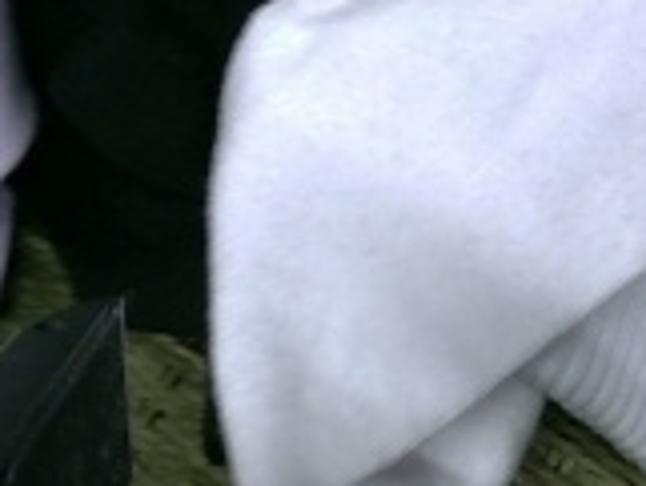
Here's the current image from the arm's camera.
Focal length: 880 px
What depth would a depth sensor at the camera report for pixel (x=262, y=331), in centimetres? 13.9
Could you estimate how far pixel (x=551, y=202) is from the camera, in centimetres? 12.9
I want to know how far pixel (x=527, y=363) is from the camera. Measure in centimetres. 13.4
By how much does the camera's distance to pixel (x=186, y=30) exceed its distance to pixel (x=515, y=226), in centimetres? 3.4
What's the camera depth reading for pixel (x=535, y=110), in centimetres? 13.2
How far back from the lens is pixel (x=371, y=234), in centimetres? 13.7
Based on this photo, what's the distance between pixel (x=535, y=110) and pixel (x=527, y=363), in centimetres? 3.8
